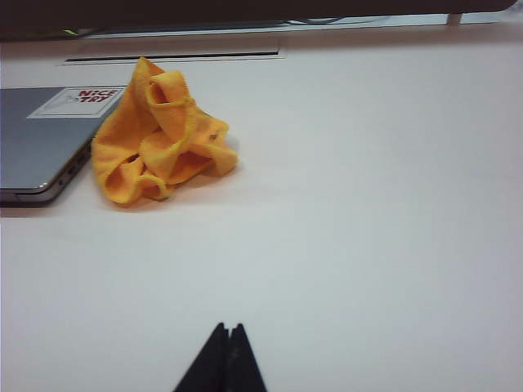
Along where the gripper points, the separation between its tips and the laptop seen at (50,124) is 33 cm.
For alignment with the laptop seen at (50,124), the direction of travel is left.
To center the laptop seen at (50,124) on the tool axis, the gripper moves 24 cm left and 7 cm down.
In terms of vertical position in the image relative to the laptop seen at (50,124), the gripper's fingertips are further down.
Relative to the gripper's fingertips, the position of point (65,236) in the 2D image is higher.
